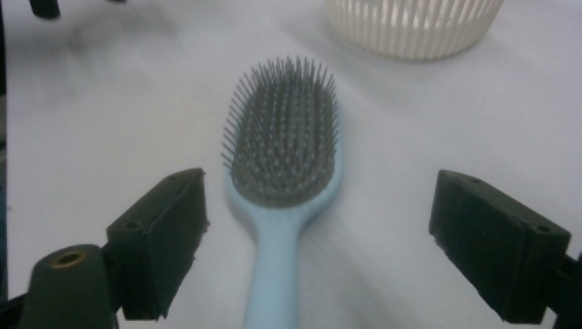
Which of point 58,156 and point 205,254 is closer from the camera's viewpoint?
point 205,254

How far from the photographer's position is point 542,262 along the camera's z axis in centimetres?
6.4

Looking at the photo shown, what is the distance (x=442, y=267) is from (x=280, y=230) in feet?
0.282

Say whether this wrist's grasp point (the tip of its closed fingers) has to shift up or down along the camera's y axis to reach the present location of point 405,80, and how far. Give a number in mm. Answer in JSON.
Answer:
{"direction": "up", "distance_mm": 74}

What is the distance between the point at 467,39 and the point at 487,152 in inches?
3.99

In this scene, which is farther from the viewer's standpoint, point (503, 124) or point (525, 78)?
point (525, 78)

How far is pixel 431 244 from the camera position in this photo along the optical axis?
16.0cm

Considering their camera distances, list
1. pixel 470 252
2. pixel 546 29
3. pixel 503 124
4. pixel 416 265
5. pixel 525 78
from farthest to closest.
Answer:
pixel 546 29
pixel 525 78
pixel 503 124
pixel 416 265
pixel 470 252

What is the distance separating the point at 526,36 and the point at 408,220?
0.685ft

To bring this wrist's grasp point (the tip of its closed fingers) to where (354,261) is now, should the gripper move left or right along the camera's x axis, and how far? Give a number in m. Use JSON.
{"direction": "right", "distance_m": 0.026}

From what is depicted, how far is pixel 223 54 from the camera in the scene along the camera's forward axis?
28.9cm

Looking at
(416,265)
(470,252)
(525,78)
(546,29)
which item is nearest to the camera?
(470,252)

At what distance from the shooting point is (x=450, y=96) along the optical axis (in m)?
0.221

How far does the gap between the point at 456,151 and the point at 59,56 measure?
1.295 ft

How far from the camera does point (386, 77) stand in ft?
0.793

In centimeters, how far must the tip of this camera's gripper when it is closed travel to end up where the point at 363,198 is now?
7.9

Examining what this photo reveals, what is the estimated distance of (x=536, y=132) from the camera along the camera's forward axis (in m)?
0.194

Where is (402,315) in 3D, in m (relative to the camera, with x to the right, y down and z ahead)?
(0.054, 0.073, 0.142)

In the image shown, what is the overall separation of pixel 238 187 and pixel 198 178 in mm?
94

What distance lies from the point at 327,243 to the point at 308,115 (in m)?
0.081

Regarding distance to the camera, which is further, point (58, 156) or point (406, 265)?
point (58, 156)

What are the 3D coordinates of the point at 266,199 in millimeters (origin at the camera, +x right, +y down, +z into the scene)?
(-13, 20, 170)

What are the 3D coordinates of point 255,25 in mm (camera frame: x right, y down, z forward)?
(-36, -146, 312)

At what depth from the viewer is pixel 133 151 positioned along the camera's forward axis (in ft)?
0.747

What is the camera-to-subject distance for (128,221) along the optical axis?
0.210ft

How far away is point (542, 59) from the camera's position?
9.16 inches

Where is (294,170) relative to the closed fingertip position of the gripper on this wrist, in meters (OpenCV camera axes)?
(-0.007, -0.003, 0.058)
